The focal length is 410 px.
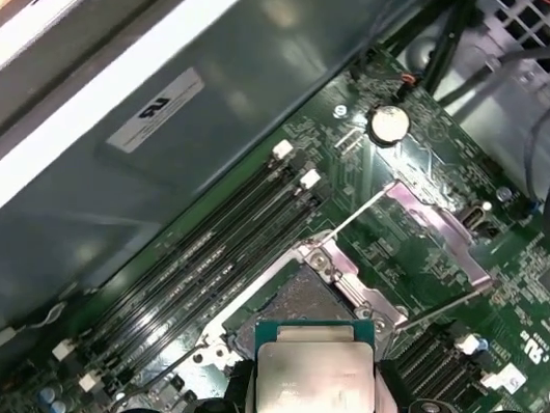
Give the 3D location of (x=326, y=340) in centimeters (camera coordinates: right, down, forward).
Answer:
(1.9, 5.1, 15.4)

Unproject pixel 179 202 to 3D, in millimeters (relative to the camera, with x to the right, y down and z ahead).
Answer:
(-48, -2, 209)

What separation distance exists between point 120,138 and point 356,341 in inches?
4.17

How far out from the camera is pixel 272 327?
0.504ft

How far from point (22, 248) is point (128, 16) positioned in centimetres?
8.4

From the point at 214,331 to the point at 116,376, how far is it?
5.4 centimetres

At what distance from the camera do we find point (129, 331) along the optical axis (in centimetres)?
21.9

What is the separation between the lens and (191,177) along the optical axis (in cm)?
19.3

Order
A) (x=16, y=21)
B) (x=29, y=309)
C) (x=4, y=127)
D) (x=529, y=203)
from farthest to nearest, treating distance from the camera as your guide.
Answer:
(x=16, y=21) → (x=529, y=203) → (x=29, y=309) → (x=4, y=127)

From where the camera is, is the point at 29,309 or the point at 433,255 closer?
the point at 29,309

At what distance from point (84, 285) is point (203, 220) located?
7.0 cm

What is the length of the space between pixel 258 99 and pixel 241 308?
0.361 ft

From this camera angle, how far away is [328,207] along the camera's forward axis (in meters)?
0.224

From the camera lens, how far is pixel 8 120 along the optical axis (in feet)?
0.244

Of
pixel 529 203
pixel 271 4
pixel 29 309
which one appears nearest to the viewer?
pixel 271 4

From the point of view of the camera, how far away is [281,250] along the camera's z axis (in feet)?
0.727

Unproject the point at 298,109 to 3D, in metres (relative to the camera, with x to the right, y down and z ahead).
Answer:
(0.013, -0.054, 0.229)

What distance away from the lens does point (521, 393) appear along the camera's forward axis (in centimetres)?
21.3

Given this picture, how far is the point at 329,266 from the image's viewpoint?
0.709 ft

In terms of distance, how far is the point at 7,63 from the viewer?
0.074 metres

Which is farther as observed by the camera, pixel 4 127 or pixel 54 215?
pixel 54 215

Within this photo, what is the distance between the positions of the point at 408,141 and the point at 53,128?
0.190 m

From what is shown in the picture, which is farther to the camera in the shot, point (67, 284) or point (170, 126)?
point (67, 284)
